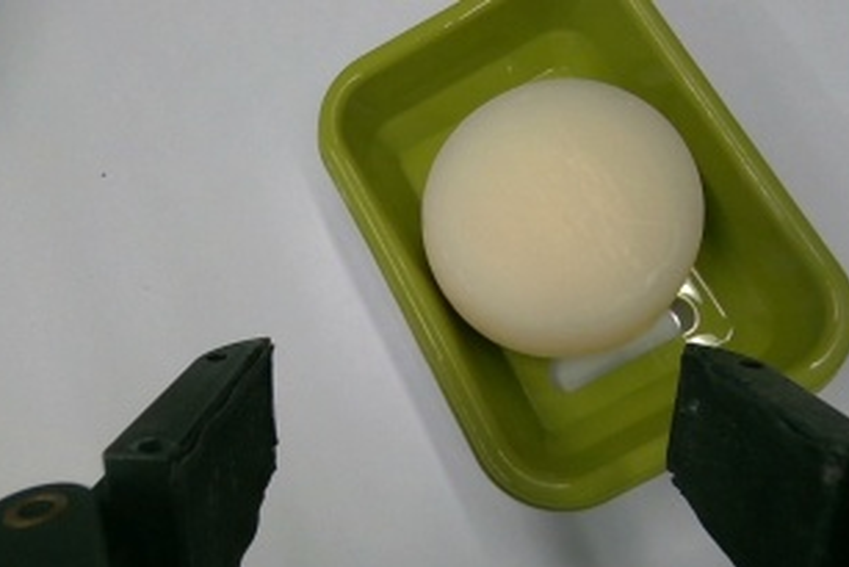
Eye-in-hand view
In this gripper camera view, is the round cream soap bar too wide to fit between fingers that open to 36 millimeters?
yes
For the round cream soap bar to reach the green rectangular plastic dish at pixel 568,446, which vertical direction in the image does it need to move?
down
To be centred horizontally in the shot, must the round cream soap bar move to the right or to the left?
left
